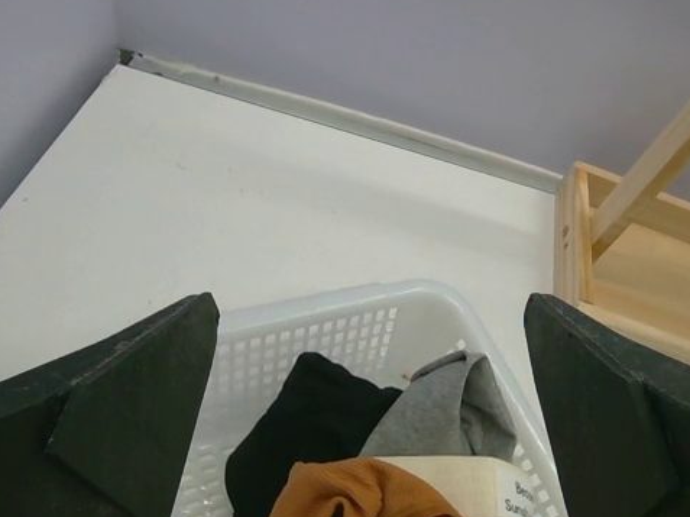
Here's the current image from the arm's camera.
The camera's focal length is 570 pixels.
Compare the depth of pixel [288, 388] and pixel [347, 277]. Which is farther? pixel [347, 277]
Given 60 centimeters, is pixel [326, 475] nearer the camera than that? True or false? True.
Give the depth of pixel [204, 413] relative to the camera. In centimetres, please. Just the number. 39.9
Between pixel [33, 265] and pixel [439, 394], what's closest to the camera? pixel [439, 394]
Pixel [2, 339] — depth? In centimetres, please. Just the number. 43.4
